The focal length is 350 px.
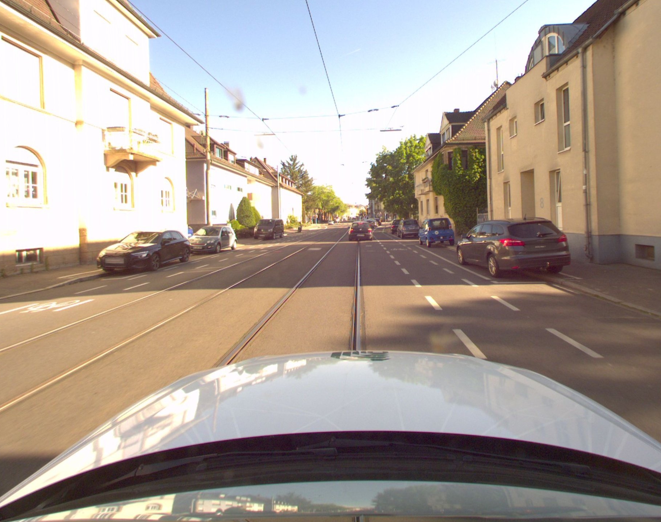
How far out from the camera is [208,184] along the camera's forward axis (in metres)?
31.3

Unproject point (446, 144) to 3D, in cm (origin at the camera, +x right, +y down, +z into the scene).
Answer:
(857, -848, 2458)

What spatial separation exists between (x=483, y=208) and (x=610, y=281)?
19.1 metres

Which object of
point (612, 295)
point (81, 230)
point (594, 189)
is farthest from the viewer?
point (81, 230)

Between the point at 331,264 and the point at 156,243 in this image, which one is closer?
the point at 331,264

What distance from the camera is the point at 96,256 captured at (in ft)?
50.8

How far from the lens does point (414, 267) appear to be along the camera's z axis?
36.1 feet

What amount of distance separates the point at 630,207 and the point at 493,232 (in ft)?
13.2

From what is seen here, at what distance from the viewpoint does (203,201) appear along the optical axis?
30.8 meters

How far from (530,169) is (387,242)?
35.1 ft

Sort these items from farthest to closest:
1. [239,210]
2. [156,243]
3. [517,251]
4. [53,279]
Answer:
[239,210] > [156,243] > [53,279] > [517,251]

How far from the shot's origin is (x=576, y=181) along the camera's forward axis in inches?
410

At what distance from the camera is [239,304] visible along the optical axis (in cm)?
681

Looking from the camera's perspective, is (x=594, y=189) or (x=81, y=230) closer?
(x=594, y=189)

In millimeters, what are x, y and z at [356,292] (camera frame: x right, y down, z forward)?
(596, 637, 7688)

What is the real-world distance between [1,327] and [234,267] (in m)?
6.52

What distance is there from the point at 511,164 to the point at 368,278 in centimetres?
1023

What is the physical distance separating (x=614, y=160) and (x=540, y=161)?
10.4 ft

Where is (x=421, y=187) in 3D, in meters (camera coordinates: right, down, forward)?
(9.08, -7.22, 33.75)

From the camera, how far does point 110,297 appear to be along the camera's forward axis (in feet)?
27.5

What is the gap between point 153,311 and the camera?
671cm

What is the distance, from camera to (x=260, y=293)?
25.6ft

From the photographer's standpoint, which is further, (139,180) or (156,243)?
(139,180)
